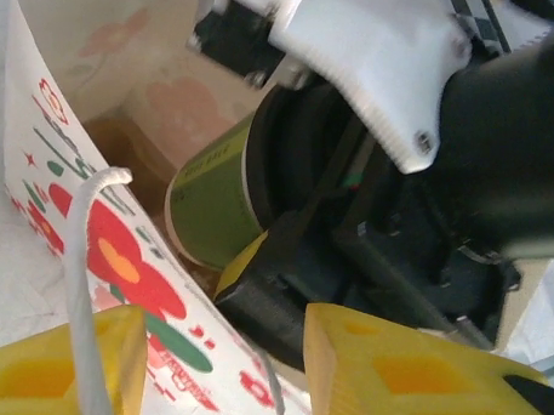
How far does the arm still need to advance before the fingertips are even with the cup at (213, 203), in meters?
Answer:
Still 0.094 meters.
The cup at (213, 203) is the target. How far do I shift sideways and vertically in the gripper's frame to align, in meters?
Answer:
It's 0.003 meters to the left and 0.031 meters down.
